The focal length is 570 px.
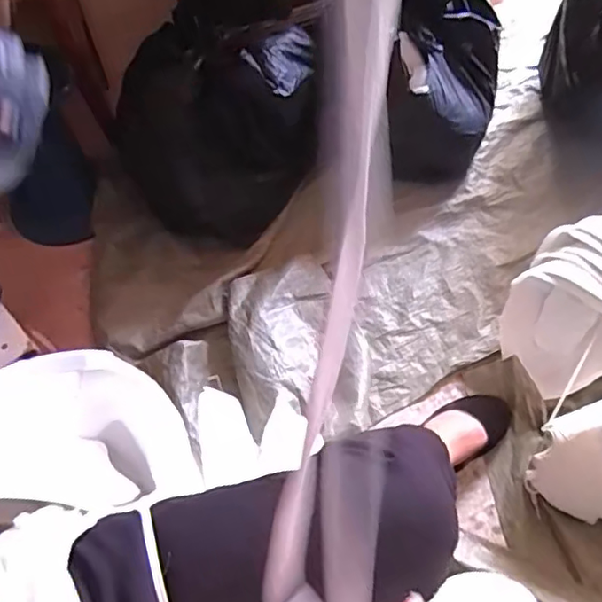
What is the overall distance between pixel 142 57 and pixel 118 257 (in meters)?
0.342

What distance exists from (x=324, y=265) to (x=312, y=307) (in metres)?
0.086

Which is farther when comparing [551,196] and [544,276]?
[551,196]

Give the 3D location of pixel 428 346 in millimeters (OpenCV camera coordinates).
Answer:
(218, 77, 963)

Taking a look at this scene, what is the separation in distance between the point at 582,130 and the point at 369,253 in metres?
0.509

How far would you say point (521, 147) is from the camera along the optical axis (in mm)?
1213

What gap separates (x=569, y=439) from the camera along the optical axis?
75.1 centimetres

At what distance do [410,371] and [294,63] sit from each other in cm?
53.4

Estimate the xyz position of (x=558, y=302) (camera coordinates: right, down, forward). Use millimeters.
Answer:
(416, 3, 901)

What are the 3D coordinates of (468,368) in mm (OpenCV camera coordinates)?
(278, 112, 933)

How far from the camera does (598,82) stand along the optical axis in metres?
1.053

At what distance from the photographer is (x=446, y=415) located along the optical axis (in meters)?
0.844

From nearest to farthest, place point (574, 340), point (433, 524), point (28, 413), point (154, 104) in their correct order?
point (433, 524) < point (28, 413) < point (574, 340) < point (154, 104)

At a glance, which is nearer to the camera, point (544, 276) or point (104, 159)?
point (544, 276)

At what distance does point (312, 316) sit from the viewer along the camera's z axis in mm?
1010

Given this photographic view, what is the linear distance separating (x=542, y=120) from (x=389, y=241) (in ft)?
1.661

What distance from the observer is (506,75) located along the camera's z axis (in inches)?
52.78

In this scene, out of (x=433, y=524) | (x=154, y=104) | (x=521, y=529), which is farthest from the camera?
(x=154, y=104)

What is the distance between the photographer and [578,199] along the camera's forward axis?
3.662ft

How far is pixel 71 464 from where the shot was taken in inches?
21.77

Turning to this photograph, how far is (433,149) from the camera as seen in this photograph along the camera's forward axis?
3.634 feet

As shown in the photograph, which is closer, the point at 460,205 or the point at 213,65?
the point at 213,65

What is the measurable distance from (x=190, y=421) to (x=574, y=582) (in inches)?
22.75
